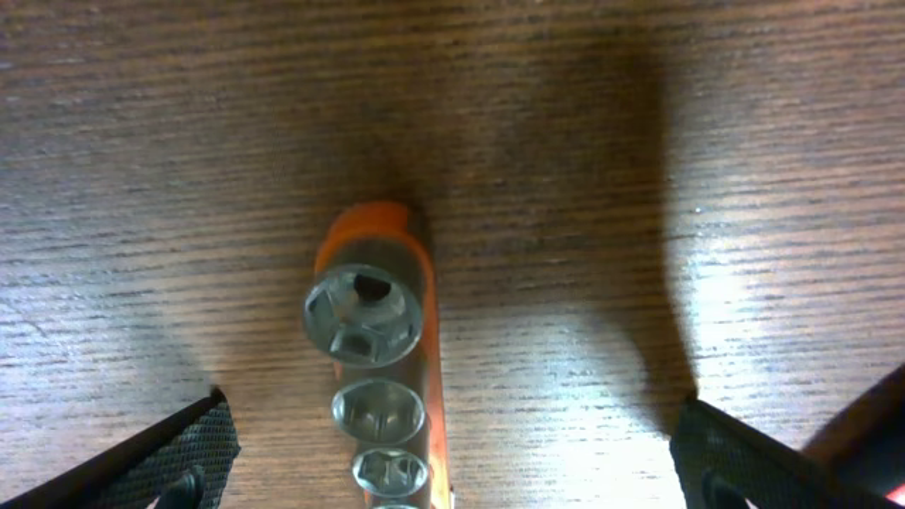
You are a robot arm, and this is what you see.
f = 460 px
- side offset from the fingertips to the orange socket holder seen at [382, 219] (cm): 1 left
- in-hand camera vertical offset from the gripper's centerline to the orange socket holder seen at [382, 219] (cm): 5 up
